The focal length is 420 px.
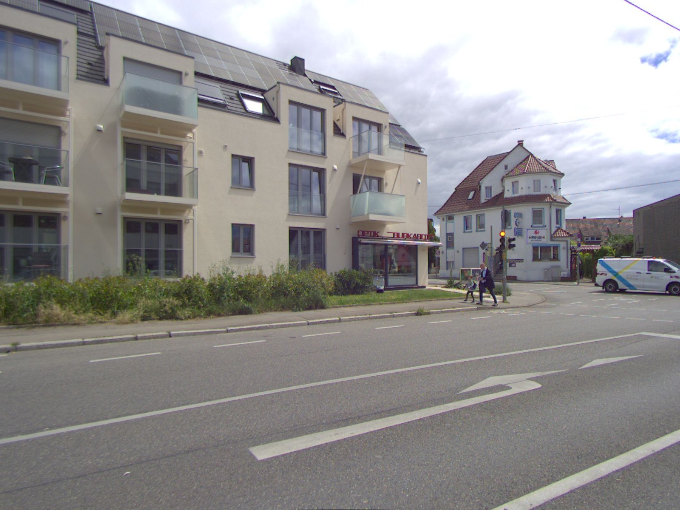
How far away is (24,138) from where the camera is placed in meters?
13.5

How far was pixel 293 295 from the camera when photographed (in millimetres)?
13635

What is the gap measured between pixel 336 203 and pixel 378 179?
3.16m

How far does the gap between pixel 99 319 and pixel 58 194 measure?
5.29 meters

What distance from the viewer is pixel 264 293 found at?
13.2 metres

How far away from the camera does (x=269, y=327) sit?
10393mm

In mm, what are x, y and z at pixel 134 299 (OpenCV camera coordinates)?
(-5450, 1138, 11178)

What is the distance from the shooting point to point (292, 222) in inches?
744

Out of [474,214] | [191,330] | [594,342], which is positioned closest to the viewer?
[594,342]

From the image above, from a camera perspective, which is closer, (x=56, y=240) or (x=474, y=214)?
(x=56, y=240)

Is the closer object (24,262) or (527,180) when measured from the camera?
(24,262)

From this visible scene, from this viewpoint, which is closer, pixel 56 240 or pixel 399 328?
pixel 399 328

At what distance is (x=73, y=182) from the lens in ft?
46.3

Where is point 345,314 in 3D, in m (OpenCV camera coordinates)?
(0.17, 1.67, 12.30)

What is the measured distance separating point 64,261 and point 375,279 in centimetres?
1274

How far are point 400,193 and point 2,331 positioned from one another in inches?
640

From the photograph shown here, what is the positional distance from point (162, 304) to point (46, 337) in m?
3.16

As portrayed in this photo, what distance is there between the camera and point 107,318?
10485 mm

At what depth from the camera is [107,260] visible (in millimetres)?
14651

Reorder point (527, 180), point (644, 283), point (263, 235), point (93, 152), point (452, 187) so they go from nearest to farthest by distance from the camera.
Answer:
point (93, 152) < point (263, 235) < point (644, 283) < point (527, 180) < point (452, 187)

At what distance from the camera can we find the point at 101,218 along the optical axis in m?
14.6

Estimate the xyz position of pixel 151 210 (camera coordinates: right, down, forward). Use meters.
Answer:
(-6.91, -1.58, 15.52)

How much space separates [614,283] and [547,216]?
17.1 metres
